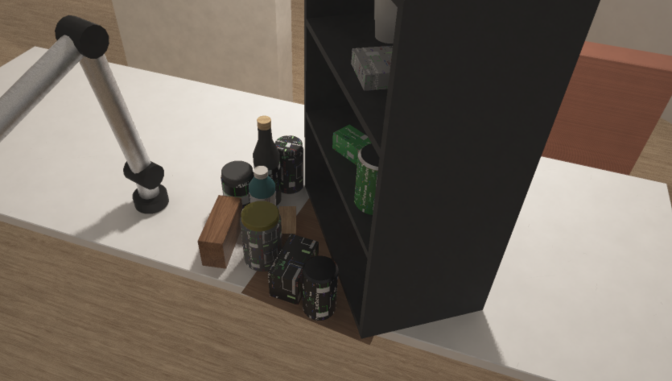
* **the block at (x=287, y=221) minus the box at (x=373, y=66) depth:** 33.1 cm
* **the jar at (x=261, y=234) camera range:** 103.0 cm
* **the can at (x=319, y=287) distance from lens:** 95.4 cm
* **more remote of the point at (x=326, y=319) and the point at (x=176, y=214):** the point at (x=176, y=214)
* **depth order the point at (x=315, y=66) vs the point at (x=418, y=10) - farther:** the point at (x=315, y=66)
